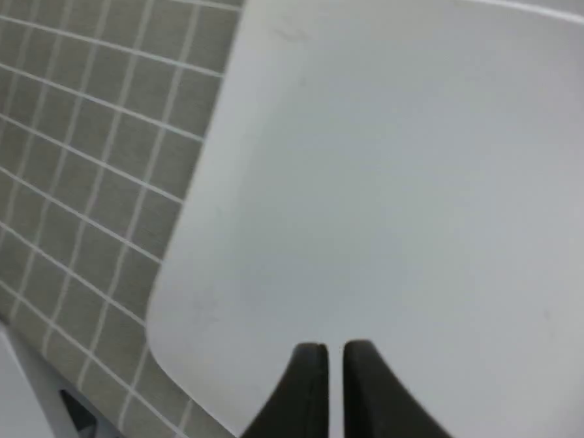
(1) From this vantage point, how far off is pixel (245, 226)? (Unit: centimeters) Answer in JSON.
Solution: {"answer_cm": 32.4}
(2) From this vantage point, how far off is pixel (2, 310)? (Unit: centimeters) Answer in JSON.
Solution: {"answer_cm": 46.1}
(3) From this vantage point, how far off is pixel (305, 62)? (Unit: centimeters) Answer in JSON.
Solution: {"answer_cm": 31.5}
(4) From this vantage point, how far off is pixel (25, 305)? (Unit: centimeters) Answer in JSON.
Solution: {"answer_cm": 44.6}
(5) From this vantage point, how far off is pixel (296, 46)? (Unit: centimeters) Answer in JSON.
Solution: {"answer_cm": 31.9}
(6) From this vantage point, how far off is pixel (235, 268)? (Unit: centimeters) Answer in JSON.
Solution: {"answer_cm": 32.4}
